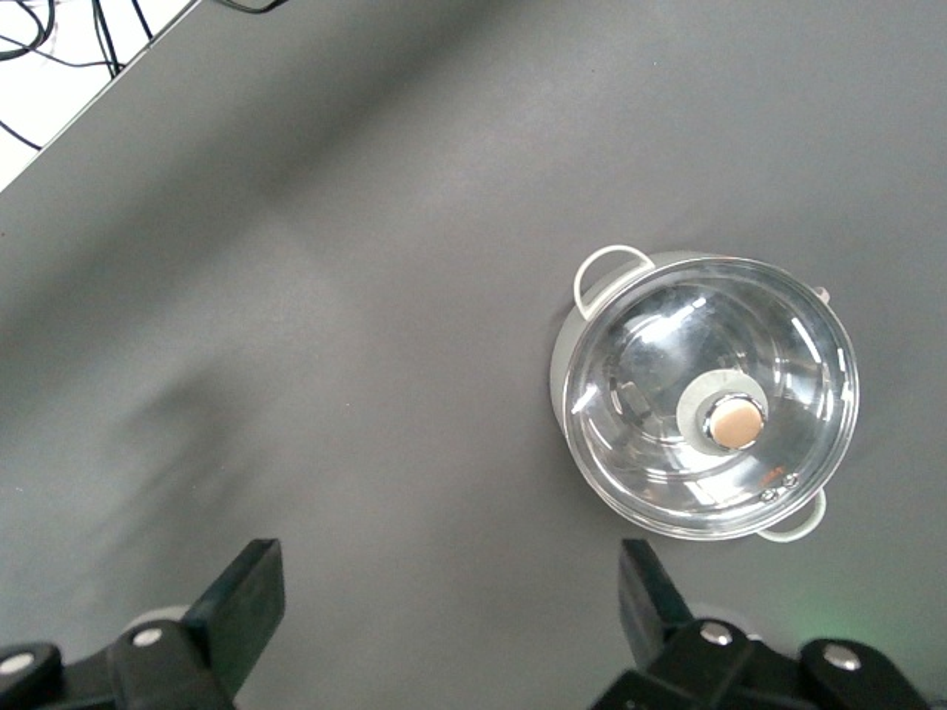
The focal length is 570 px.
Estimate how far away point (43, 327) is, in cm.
62.4
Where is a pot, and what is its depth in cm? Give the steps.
Location: (705, 376)
Edges: (684, 537), (721, 257)
Size in pixels = √((721 - 684)² + (537 - 257)²) = 282 px
Physical size ≈ 23.3 cm
Distance from the camera = focal length · physical size / size in pixels = 570 · 23.3 / 282 = 47.1 cm
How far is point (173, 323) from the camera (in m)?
0.616
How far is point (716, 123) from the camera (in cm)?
55.7
